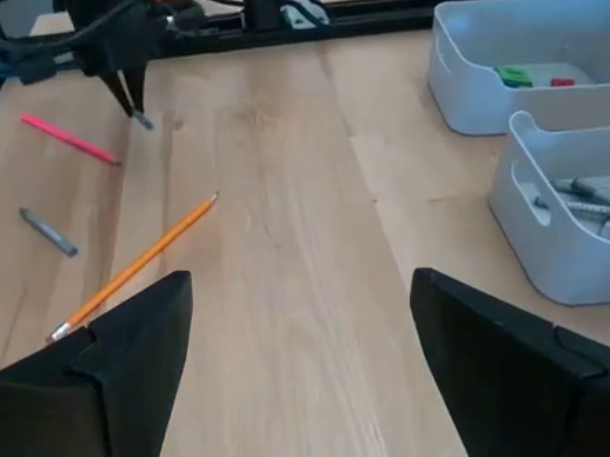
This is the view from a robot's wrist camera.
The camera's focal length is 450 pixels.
[request] Given that the pencil seen at (192, 217) won't move, must the grey-blue pen seen at (29, 216) go left or right to reach it?
(a) right
(b) left
[reply] (a) right
[request] Would a 7.6 inches advance of the gripper push its fingertips past the spot where they're even with the grey-blue pen seen at (29, 216)?
(a) Yes
(b) No
[reply] (b) No
[request] Would the fingertips overshoot the level of the pencil seen at (192, 217) were the gripper moved 20 inches forward along its axis?
(a) No
(b) Yes
[reply] (b) Yes
